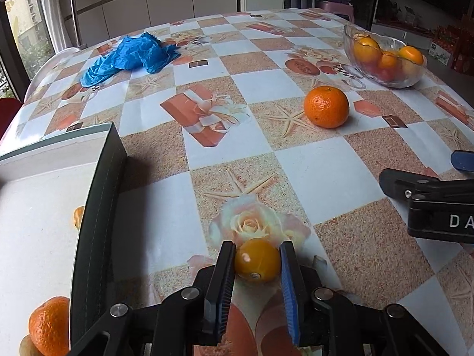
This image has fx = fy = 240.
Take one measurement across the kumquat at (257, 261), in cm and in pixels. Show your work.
True size: about 2.2 cm
Edge pixels: (257, 237), (257, 282)
Apparent size = 282 - 237 = 45 px
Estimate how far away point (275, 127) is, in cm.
19.2
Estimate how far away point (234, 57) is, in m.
0.284
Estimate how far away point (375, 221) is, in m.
0.140
